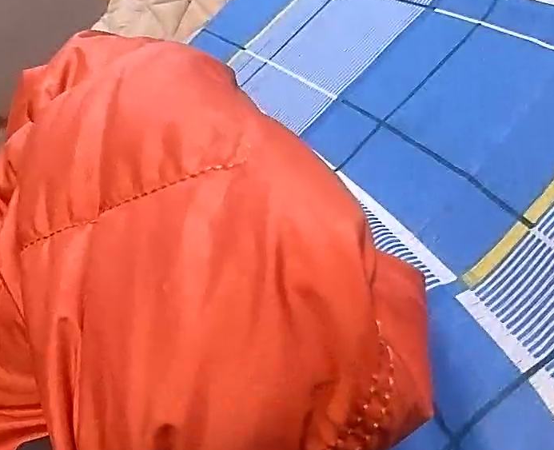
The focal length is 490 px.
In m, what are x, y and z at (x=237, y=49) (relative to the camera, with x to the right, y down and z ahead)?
(-0.030, -0.160, 0.434)

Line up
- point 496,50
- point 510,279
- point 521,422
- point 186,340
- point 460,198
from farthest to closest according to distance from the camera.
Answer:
1. point 496,50
2. point 460,198
3. point 510,279
4. point 521,422
5. point 186,340

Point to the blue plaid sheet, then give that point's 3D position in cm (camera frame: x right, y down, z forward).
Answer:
[545,105], at (13.1, -5.9, 20.7)

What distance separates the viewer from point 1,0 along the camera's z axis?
925 millimetres

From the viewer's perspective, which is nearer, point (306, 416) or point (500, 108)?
point (306, 416)

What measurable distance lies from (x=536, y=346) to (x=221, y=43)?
40.4 centimetres

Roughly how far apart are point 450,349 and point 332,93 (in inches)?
7.47

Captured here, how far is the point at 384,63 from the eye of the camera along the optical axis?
0.972 ft

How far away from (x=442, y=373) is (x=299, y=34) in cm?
29.7

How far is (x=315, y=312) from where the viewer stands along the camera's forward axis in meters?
0.069

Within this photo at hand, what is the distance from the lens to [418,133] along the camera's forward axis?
0.247 m

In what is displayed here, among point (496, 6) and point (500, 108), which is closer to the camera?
point (500, 108)

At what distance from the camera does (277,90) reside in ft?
1.158

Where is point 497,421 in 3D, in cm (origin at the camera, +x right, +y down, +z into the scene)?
(7.8, 6.1, 14.7)

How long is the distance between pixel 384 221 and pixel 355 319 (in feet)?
0.543

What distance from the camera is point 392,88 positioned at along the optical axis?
279 millimetres

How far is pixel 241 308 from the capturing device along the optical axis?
0.068 metres

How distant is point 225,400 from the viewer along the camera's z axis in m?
0.063
